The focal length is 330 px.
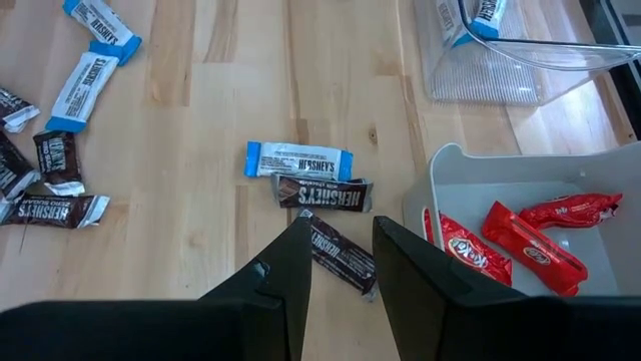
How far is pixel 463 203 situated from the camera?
0.290 meters

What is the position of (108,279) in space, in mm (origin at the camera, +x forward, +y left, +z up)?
(252, 164, -78)

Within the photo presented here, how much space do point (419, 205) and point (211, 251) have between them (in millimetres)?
168

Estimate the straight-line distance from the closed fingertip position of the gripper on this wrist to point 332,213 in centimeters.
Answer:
17.3

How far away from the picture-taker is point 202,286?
255 millimetres

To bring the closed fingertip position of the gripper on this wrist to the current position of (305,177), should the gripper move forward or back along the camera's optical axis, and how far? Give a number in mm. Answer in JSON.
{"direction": "forward", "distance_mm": 168}

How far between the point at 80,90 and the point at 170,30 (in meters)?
0.103

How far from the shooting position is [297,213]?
10.91 inches

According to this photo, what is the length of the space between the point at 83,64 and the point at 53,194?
5.00 inches

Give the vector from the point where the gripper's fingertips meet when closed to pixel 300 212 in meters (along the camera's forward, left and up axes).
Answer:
(0.166, 0.026, -0.009)

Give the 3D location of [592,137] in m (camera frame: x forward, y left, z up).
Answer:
(0.328, -0.279, 0.043)

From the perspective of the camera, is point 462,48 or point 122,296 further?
point 462,48

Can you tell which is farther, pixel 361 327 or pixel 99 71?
pixel 99 71

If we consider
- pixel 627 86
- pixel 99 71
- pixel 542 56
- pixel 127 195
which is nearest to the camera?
pixel 542 56

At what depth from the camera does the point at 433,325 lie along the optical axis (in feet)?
0.213

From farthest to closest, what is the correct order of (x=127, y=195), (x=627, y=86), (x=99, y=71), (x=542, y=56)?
1. (x=627, y=86)
2. (x=99, y=71)
3. (x=127, y=195)
4. (x=542, y=56)

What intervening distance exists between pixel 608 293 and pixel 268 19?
405mm

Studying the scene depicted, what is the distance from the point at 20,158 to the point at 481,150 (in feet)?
1.336

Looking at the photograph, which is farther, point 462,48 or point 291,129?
point 462,48

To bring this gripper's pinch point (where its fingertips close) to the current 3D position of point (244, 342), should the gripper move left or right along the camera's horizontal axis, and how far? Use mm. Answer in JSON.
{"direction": "left", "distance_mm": 19}

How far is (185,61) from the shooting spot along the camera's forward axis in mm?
320

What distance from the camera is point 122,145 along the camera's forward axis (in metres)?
0.287

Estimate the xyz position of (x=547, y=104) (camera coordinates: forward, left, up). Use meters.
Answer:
(0.337, -0.239, 0.077)

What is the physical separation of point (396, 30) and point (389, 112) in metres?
0.103

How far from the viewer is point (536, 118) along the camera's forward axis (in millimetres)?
331

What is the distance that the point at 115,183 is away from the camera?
27.6 centimetres

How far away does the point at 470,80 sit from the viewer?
337 millimetres
